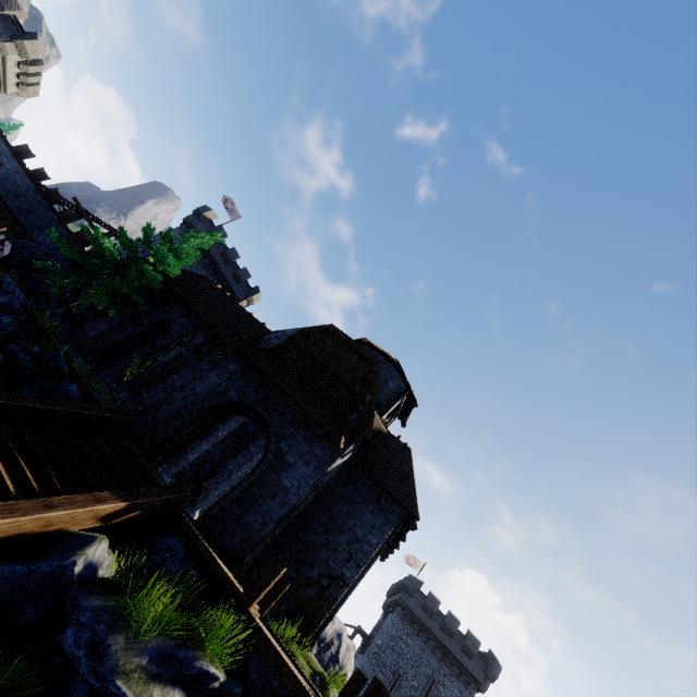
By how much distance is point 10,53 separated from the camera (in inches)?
1158

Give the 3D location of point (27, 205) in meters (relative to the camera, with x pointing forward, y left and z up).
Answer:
(31.47, 28.96, 12.93)

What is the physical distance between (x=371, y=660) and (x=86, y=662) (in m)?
41.8

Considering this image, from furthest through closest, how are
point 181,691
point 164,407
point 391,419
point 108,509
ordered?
point 391,419 > point 164,407 > point 108,509 > point 181,691

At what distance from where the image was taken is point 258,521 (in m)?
10.7

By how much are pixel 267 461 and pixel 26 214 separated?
120ft

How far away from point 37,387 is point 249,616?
7251 millimetres

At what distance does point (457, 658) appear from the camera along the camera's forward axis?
35875 mm

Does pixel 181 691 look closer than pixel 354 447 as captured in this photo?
Yes

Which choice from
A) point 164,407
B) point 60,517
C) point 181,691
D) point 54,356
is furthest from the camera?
point 164,407

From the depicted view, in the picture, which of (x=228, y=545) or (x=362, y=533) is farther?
(x=362, y=533)

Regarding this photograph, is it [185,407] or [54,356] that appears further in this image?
[185,407]

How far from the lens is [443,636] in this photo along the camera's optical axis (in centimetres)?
3694

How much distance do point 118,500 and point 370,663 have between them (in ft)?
135

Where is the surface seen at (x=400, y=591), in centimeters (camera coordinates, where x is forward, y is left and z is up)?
(4100, -609, -2864)

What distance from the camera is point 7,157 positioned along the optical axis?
30.6m

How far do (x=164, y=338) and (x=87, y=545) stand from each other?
47.4 ft

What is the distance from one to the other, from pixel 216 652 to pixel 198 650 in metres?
0.29

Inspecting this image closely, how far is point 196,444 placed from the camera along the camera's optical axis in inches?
594

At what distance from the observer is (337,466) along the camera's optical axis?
12719mm

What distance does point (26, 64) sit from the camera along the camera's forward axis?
3142cm

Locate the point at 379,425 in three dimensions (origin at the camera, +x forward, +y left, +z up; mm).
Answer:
(17641, -1571, -3886)

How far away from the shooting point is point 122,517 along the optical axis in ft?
23.8
